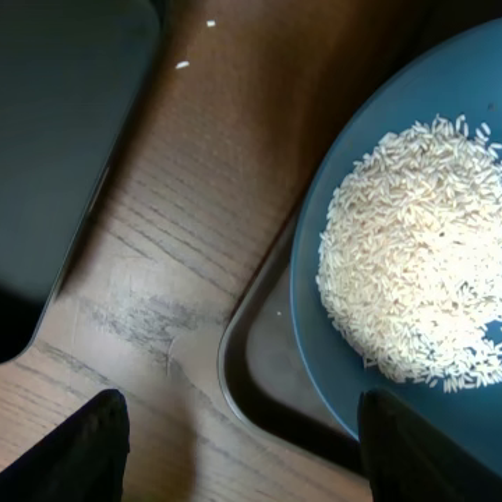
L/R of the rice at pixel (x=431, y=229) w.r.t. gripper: Right.
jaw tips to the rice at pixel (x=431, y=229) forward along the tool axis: 13 centimeters.
